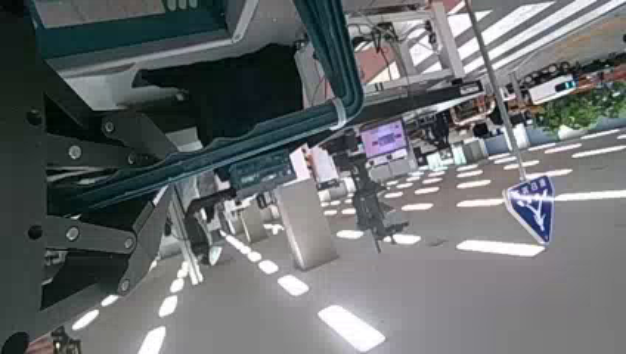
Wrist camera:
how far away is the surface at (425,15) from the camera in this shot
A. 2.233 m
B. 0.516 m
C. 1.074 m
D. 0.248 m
A
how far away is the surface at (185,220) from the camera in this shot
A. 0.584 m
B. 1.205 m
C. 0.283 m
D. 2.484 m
D
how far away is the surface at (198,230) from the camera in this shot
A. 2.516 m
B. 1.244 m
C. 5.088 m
A
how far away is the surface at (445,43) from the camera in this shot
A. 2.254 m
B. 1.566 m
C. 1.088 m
A
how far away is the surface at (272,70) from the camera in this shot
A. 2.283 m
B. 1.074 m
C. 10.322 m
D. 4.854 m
A
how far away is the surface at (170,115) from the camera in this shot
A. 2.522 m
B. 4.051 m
A
